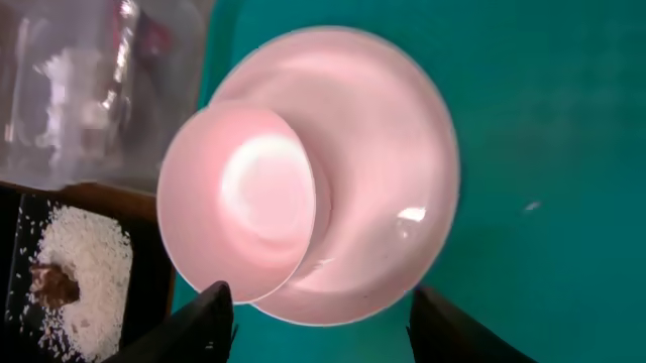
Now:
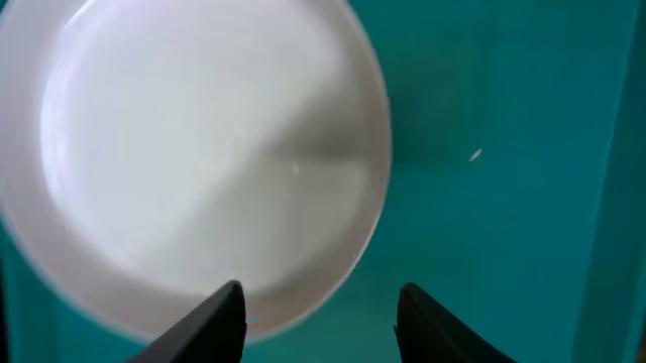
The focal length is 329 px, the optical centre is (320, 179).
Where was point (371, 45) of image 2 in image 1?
[453, 118]
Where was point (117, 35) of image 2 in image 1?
[280, 105]
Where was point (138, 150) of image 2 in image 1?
[279, 180]
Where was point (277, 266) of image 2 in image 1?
[364, 276]
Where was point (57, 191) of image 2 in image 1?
[224, 202]
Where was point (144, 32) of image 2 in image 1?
[296, 104]
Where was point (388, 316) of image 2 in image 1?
hidden
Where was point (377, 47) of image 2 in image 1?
[457, 119]
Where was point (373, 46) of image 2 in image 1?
[455, 118]
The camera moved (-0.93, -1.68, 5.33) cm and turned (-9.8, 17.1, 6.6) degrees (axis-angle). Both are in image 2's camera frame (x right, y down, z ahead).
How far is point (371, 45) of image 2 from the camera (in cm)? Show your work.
Same point in image 1: (453, 118)
Lens distortion: small
Corrected for the turn = (453, 118) rotated by (9.8, -17.1, -6.6) degrees = (341, 54)
Shift in x = 341 - 371 = -30 px
Pixels from centre = 341 - 320 = 21 px
Depth = (focal length × move right - pixels from centre × move ahead) / shift = (329 × (-0.93) - 21 × 5.33) / (-30) = (-305.97 - 111.93) / (-30) = -417.9 / (-30) = 13.9 cm
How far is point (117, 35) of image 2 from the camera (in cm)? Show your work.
Same point in image 1: (280, 105)
Lens distortion: small
Corrected for the turn = (280, 105) rotated by (9.8, -17.1, -6.6) degrees = (154, 45)
Shift in x = 154 - 117 = 37 px
Pixels from centre = 154 - 320 = -166 px
Depth = (focal length × move right - pixels from centre × move ahead) / shift = (329 × (-0.93) - (-166) × 5.33) / 37 = (-305.97 - (-884.78)) / 37 = 578.81 / 37 = 15.6 cm
